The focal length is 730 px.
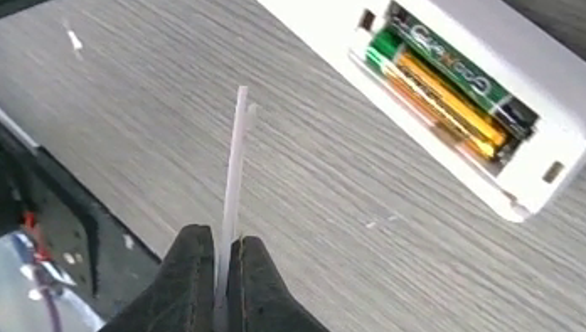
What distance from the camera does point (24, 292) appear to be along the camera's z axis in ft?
2.003

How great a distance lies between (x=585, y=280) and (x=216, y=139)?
15.4 cm

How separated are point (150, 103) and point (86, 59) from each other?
55mm

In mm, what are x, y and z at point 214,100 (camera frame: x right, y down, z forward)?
(-31, -26, 285)

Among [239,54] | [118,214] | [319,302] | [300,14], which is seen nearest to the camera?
[300,14]

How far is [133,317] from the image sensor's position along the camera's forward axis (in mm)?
93

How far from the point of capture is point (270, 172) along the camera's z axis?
0.278m

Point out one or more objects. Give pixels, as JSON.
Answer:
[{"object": "thin white plate", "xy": [238, 162]}]

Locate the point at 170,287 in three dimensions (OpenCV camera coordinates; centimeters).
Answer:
(-1.8, 1.7, 10.4)

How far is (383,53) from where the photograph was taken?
184mm

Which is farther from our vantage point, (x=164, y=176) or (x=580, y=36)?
(x=164, y=176)

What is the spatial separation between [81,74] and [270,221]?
142mm

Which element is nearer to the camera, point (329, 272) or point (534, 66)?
point (534, 66)

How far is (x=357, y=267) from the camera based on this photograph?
261 millimetres

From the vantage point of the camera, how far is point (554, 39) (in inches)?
6.75

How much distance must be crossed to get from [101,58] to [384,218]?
6.82 inches

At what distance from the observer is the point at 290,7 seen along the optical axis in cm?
20.0

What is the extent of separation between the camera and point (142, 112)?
334 millimetres
